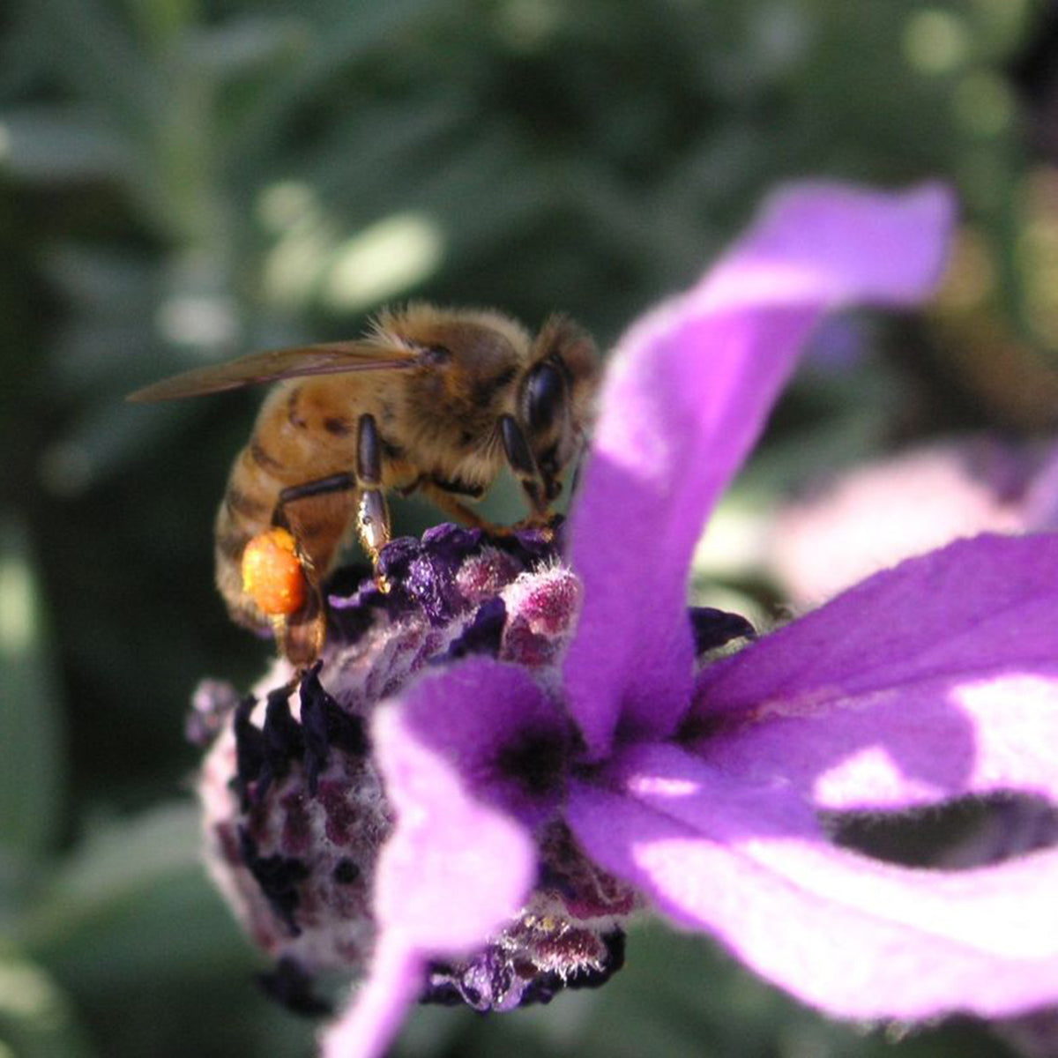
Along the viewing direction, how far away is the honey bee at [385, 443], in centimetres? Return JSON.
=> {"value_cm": 7.1}
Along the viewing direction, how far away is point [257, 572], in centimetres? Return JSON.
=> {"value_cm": 6.7}
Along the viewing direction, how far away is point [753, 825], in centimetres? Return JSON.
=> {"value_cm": 5.4}
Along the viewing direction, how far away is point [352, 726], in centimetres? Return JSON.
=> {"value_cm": 6.2}
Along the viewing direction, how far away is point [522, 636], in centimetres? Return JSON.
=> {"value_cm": 5.9}
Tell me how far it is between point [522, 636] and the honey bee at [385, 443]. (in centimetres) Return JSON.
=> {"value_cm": 1.3}
